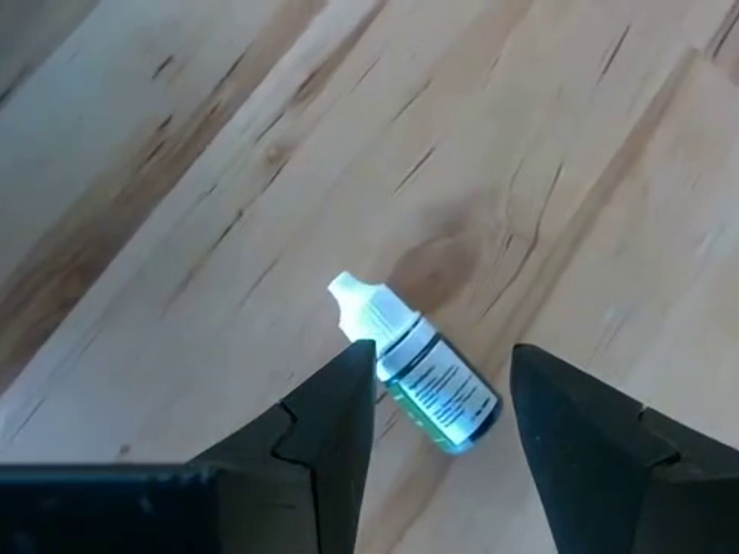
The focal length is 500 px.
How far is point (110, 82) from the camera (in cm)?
12.5
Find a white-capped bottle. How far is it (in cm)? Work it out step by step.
Position in the image: (441, 391)
Edges: (332, 282), (483, 433)
Apparent size = √((483 − 332)² + (433 − 282)²) = 214 px
Real size ≈ 5.2 cm
Depth = focal length × real size ÷ apparent size = 500 × 5.2 ÷ 214 = 12.1 cm
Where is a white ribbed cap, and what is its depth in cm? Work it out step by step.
Position in the image: (379, 316)
Edges: (345, 335), (386, 287)
Apparent size = √((386 − 345)² + (335 − 287)²) = 63 px
Real size ≈ 1.5 cm
Depth = focal length × real size ÷ apparent size = 500 × 1.5 ÷ 63 = 11.9 cm
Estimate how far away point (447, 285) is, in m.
0.13
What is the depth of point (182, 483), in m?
0.03
